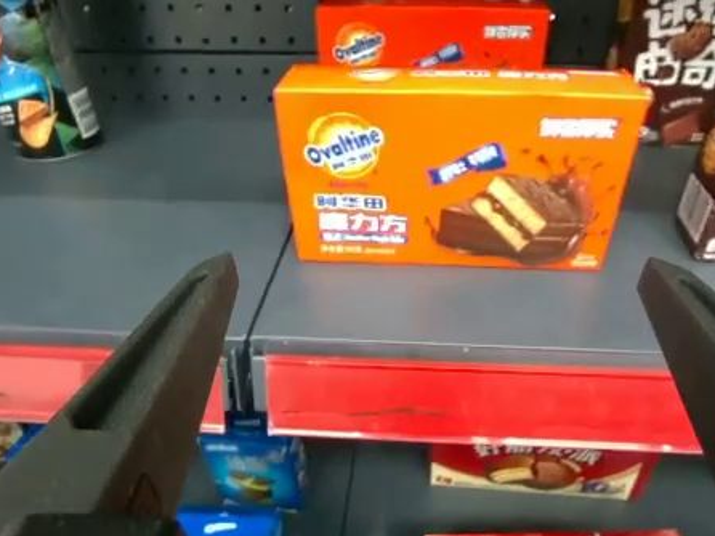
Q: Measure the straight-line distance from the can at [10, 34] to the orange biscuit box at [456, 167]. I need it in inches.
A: Best guess: 14.2 inches.
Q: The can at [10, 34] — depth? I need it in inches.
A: It's roughly 15.0 inches from the lens.
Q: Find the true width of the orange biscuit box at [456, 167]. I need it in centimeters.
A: About 10.1 centimeters, judging by the image.
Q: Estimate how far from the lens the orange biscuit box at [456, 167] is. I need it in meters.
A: Roughly 0.263 meters.
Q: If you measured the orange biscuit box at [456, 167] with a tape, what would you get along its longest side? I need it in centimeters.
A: Looks like 17.2 centimeters.
